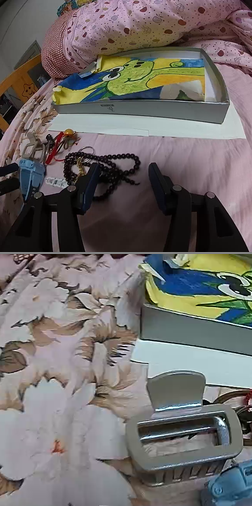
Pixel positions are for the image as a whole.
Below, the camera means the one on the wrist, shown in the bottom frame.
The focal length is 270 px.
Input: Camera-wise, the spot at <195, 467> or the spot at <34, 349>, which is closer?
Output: Looking at the spot at <195, 467> and the spot at <34, 349>, what sits nearer the lens is the spot at <195, 467>.
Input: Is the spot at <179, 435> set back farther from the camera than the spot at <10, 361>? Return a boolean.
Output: false
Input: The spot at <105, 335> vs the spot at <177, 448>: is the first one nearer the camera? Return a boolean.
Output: false
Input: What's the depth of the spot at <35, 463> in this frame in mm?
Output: Along the camera's viewing axis, the spot at <35, 463> is 154 millimetres out.
